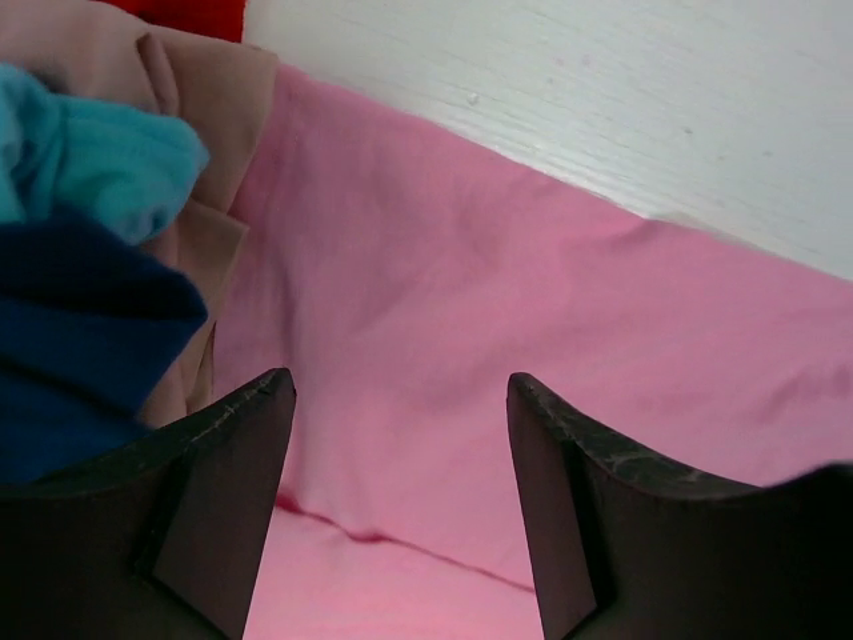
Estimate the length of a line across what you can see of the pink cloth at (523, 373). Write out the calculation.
Physical size ≈ 19.6 cm
Opposite edges: (452, 561), (592, 196)
Apparent size = sqrt((592 - 452)^2 + (561 - 196)^2) = 391 px
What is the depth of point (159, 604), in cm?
7.7
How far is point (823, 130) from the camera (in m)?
0.22
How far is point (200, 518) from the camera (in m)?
0.09
